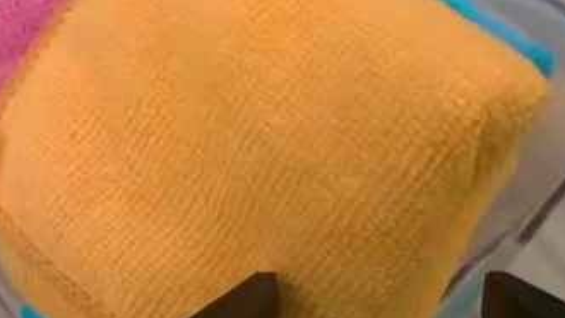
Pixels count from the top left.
camera range to pixel column 137, row 294: 117 mm
far object pixel column 72, row 192 vs pixel column 471, row 200: pixel column 72, row 192
distance between pixel column 471, row 200 and pixel column 223, row 9: 63 mm
camera range to pixel column 291, row 245: 106 mm
pixel column 223, row 9 camera depth: 118 mm
pixel column 233, row 272 z distance from camera: 111 mm
sensor-to-pixel column 196, row 23 distance: 120 mm
dist pixel column 137, row 294 to pixel column 291, row 245: 35 mm
